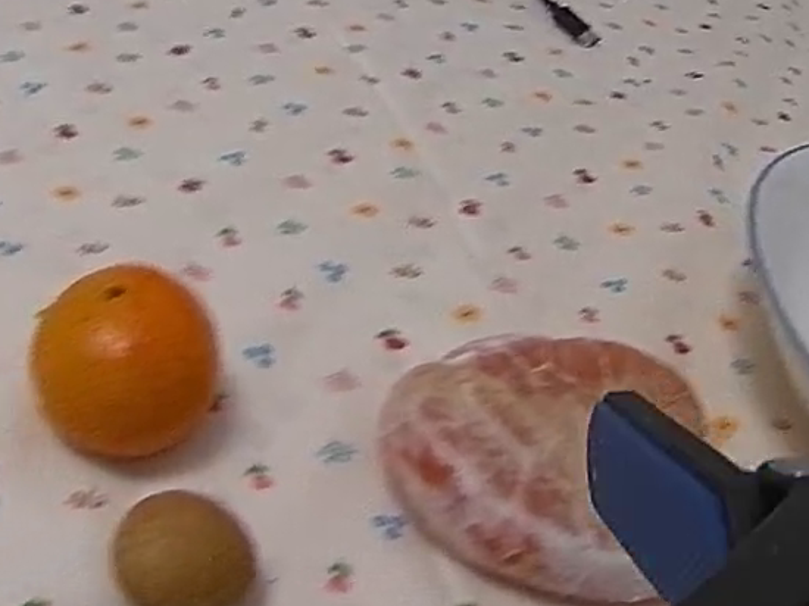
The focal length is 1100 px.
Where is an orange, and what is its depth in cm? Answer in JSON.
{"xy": [127, 364], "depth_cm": 22.0}
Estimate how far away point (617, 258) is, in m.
0.335
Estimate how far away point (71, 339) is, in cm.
22.3
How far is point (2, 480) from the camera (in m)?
0.221
